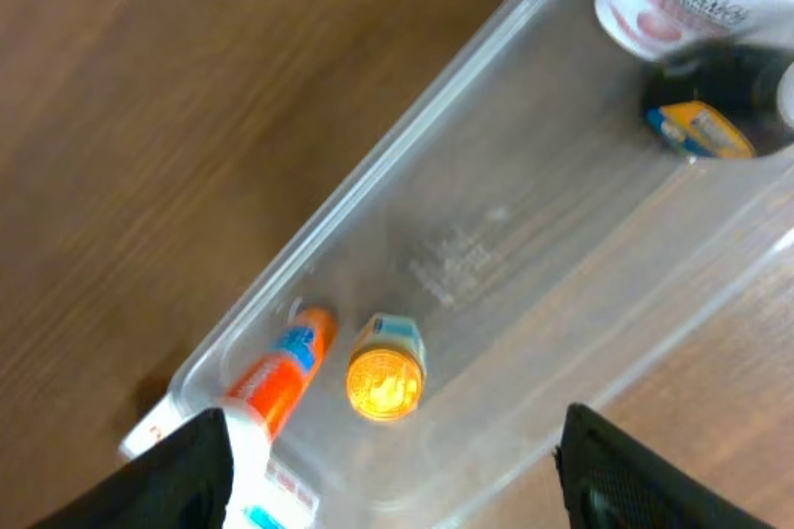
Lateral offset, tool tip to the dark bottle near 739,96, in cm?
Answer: That's 13.6 cm right.
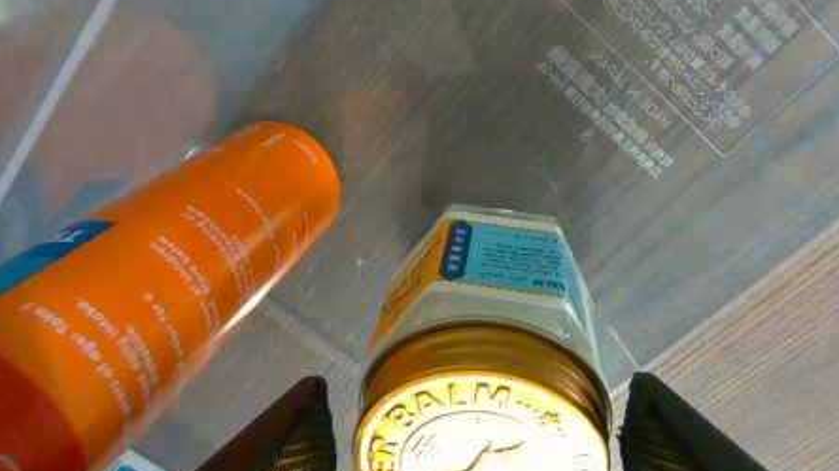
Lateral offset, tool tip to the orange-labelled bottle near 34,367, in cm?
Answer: That's 4.4 cm left.
